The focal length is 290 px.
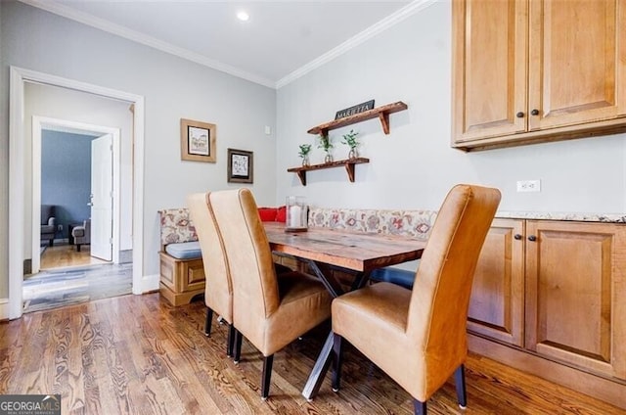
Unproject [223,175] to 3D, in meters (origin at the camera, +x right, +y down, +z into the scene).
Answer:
(-1.12, -0.40, 3.59)

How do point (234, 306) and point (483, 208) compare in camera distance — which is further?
point (234, 306)

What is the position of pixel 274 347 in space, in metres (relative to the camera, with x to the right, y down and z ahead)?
(-0.19, 0.68, 1.39)

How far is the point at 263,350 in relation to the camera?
53.7 inches

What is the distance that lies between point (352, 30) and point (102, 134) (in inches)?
169

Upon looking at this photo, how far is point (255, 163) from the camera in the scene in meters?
3.89

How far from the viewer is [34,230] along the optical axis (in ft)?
12.5

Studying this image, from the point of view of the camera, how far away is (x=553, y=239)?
59.0 inches

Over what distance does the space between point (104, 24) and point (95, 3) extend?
282 mm

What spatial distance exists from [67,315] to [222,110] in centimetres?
257

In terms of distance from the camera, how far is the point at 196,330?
2139 millimetres

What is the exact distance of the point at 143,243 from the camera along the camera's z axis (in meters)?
2.98

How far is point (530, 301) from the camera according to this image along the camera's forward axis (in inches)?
62.0

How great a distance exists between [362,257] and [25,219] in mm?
4753

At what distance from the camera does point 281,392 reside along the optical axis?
4.68 feet

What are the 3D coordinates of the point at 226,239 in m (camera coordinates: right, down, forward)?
(-0.46, 0.17, 1.53)

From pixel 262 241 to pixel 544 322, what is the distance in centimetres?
156

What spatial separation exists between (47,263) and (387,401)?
203 inches

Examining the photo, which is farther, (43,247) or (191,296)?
(43,247)

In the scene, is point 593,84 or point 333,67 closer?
point 593,84

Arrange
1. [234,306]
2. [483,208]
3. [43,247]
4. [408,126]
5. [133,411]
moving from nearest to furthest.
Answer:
[483,208] < [133,411] < [234,306] < [408,126] < [43,247]

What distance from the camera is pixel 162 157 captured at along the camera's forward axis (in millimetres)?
3109

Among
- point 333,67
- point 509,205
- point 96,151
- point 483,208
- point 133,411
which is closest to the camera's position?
point 483,208
